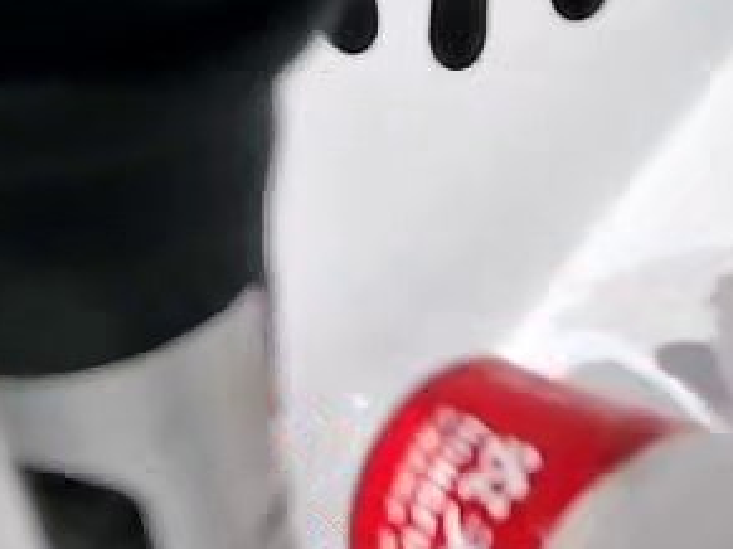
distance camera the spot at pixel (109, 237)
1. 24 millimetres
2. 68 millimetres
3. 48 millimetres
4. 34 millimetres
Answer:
2.
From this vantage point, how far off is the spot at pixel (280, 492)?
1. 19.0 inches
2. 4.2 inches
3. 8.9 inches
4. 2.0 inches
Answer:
2.
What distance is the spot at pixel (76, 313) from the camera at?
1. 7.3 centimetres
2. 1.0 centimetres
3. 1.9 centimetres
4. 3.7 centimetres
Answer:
1.
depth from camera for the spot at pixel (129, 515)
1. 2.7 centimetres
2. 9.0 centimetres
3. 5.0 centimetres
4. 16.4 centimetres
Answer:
2.
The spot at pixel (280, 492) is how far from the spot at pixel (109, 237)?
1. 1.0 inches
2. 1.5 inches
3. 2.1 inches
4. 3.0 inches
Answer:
3.
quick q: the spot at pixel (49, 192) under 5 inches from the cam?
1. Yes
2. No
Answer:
1.
